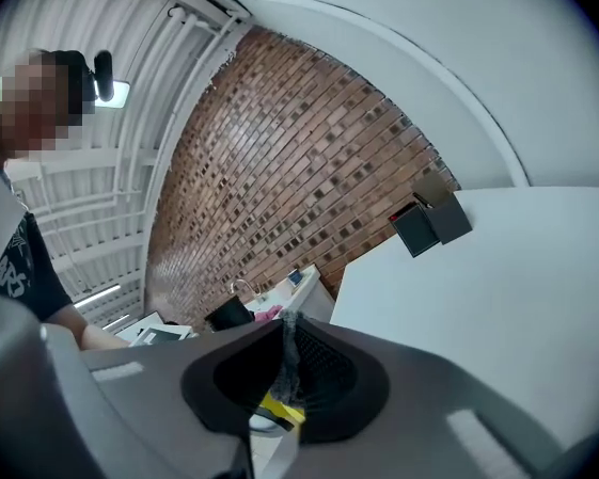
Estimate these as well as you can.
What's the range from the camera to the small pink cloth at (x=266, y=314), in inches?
Approximately 22.7 in.

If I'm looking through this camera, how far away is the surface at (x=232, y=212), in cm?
The surface at (x=232, y=212) sits about 106.7 cm away.

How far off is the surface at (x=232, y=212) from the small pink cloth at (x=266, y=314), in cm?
The distance is about 76.5 cm.

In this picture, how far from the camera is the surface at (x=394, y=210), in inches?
26.8 in from the camera.

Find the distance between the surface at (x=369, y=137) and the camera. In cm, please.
I'd say 63.6 cm.

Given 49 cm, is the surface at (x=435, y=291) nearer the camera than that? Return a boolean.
True

